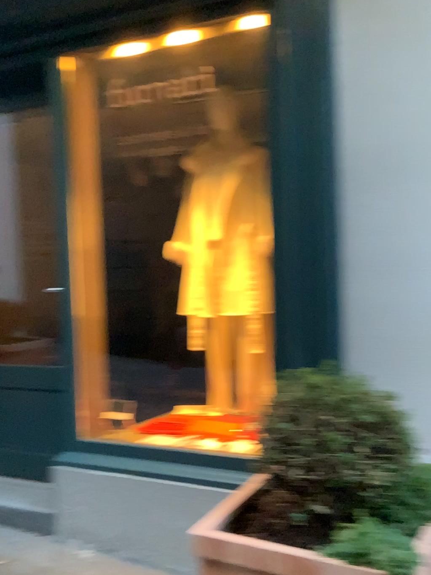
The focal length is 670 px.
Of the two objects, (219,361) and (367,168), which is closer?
(367,168)

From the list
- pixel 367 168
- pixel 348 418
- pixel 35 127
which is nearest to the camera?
pixel 348 418

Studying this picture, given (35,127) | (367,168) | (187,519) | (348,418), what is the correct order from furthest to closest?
(35,127), (187,519), (367,168), (348,418)

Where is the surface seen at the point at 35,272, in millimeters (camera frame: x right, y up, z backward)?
(-774, 62, -2906)

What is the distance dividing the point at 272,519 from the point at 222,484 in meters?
0.82

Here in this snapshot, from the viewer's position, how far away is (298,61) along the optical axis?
7.68 feet

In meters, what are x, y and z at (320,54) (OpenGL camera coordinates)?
(0.36, 0.79, -2.33)

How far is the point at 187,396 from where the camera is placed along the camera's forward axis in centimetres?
313

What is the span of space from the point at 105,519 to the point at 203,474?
0.53m

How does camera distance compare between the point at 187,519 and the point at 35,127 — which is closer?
the point at 187,519

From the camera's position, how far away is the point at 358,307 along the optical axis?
230 centimetres

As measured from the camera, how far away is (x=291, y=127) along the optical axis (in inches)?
93.1

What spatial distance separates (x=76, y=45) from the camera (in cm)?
287

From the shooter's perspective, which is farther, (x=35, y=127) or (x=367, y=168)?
(x=35, y=127)

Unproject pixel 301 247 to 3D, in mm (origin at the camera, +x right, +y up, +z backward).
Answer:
(304, 140, -2390)

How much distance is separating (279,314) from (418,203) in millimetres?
600

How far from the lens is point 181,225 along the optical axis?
332 centimetres

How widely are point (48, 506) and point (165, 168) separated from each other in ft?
5.52

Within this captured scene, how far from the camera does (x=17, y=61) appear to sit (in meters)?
2.94

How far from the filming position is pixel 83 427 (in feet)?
9.83

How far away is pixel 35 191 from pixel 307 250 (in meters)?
1.25

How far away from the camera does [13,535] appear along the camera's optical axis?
9.48 feet

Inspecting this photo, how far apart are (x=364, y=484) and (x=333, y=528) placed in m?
0.14
